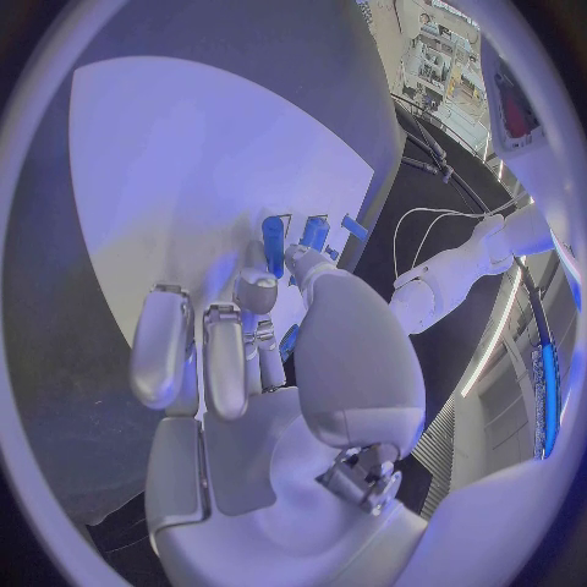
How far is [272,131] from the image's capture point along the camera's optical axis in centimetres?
8.7

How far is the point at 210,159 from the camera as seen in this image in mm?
70

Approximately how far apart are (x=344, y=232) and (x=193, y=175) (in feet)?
0.918

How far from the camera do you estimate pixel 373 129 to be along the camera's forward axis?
0.190 metres

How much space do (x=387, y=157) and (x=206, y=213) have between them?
433 mm

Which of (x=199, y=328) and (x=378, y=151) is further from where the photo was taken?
(x=378, y=151)

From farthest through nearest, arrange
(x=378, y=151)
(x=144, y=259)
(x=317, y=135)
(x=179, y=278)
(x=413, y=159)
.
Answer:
(x=413, y=159) → (x=378, y=151) → (x=317, y=135) → (x=179, y=278) → (x=144, y=259)

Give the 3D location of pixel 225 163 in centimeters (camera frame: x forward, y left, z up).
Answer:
(7.7, 3.4, 5.8)

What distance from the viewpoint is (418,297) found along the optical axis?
0.281 m

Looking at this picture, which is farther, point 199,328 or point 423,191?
point 423,191

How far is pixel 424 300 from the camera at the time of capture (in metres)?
0.274

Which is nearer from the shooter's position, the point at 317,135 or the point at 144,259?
the point at 144,259

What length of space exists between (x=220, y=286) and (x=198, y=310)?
2.2 cm

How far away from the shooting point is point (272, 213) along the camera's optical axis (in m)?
0.127

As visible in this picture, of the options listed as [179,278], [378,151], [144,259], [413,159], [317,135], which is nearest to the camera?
[144,259]

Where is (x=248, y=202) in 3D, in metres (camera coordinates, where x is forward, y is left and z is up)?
(0.104, 0.026, 0.049)

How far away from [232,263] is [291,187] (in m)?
0.070

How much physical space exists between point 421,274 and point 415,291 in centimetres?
3.9

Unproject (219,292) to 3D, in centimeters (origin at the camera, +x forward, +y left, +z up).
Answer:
(12.4, 5.4, 0.0)

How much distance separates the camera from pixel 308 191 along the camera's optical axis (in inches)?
5.88

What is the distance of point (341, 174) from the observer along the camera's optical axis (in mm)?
182

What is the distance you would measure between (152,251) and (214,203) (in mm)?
41

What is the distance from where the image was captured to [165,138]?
4.8cm
